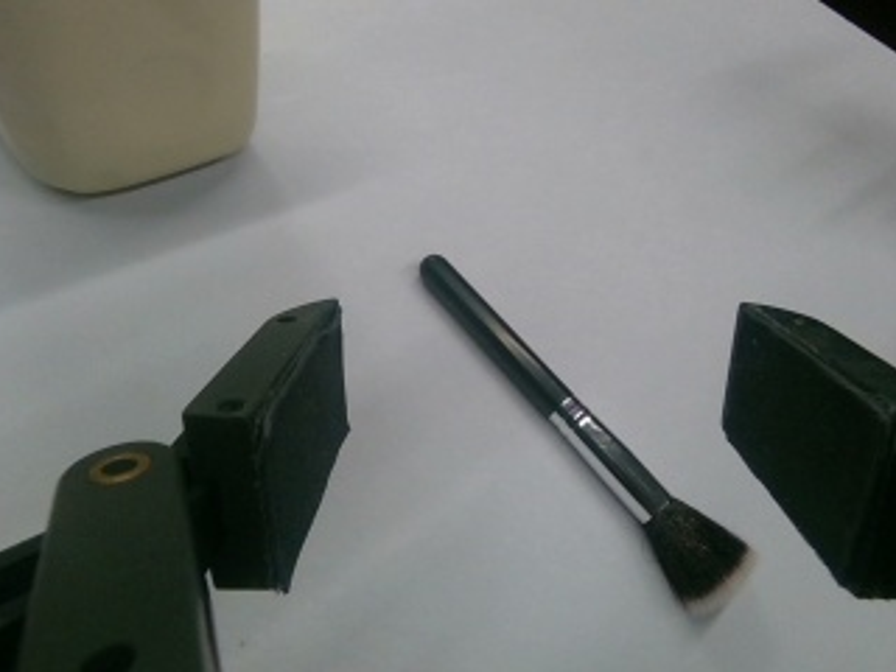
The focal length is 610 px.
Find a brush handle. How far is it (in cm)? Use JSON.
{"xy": [597, 443], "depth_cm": 20.2}
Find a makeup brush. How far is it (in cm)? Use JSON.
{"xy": [704, 558], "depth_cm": 18.4}
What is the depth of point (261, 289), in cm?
21.2
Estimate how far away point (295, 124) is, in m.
0.26
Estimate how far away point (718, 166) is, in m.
0.34
